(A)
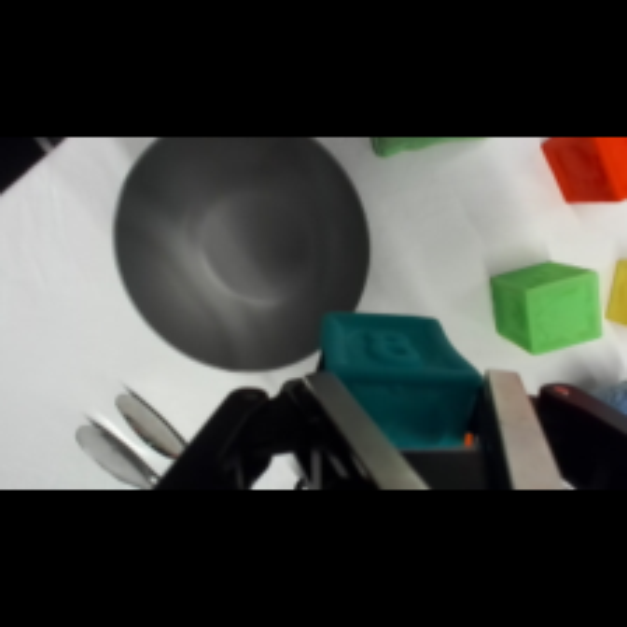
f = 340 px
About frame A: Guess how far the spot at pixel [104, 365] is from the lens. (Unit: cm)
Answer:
~31.8 centimeters
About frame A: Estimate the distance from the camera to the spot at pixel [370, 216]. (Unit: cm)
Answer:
~28.9 centimeters
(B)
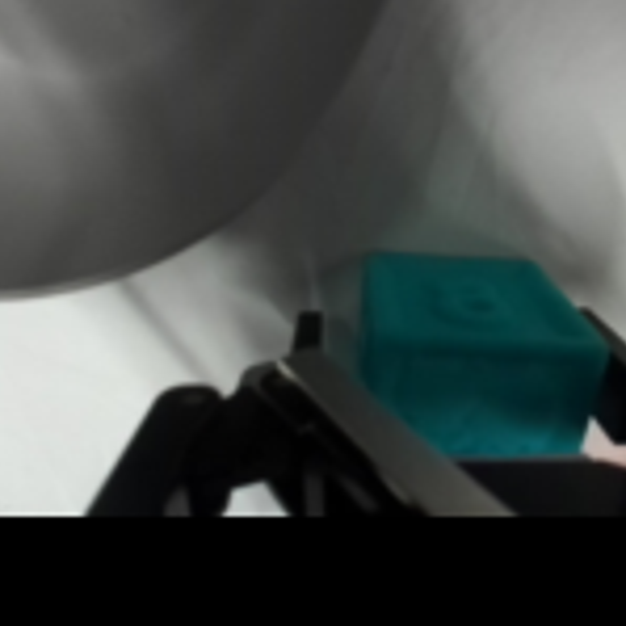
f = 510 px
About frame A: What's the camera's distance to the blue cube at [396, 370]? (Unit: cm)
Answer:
~11.6 centimeters
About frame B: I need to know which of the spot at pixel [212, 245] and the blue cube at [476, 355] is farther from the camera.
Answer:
the spot at pixel [212, 245]
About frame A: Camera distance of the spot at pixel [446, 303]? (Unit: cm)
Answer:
~31.3 centimeters
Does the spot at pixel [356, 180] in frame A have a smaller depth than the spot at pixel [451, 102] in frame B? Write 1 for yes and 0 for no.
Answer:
0
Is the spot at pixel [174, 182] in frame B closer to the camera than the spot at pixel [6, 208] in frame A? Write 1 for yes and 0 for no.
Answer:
1
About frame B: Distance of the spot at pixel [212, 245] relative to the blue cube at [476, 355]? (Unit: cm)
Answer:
~9.2 centimeters
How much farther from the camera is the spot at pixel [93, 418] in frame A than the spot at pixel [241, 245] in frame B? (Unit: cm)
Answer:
16.8 centimeters
